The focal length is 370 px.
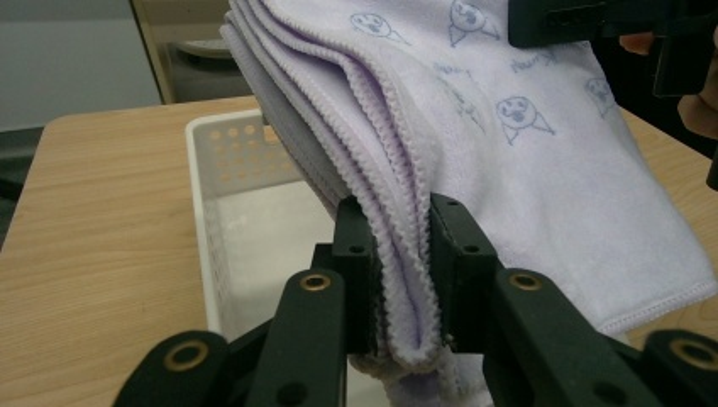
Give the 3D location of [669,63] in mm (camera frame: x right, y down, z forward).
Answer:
(136, -61, 160)

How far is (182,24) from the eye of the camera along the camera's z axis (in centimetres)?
123.1

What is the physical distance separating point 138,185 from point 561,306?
39.7cm

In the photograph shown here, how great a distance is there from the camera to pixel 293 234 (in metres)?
0.336

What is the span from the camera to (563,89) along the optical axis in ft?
0.577

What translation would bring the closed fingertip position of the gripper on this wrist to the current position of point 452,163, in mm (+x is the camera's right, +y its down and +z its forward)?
(19, -14, 2)

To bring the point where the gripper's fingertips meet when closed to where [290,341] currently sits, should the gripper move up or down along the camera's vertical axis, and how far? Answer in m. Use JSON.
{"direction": "down", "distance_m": 0.019}

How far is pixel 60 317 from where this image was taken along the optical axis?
261mm

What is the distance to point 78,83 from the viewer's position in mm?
1158

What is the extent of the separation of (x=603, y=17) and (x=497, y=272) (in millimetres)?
159

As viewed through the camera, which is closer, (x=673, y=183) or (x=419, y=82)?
(x=419, y=82)

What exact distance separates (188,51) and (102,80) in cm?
63.8

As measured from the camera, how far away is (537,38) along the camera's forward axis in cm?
18.0

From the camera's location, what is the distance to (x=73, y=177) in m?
0.365

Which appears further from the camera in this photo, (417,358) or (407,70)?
(407,70)

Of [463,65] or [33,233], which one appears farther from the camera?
[33,233]

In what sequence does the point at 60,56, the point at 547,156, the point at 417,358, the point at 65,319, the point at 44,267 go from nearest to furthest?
the point at 417,358 < the point at 547,156 < the point at 65,319 < the point at 44,267 < the point at 60,56

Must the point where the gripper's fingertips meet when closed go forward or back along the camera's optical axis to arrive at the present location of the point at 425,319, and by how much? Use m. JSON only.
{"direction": "back", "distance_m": 0.026}

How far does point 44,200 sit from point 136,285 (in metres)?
0.147

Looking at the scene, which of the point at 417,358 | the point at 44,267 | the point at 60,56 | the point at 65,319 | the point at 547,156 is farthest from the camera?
the point at 60,56

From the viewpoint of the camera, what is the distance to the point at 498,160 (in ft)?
0.471

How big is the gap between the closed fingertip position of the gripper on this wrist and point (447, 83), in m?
0.065

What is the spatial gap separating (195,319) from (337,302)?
0.244 m

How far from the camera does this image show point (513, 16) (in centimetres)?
18.0

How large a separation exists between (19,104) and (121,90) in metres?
0.269

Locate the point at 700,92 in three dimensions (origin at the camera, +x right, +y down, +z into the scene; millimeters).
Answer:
(161, -52, 172)

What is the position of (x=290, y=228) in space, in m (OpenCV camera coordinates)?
(-0.064, 0.023, 0.342)
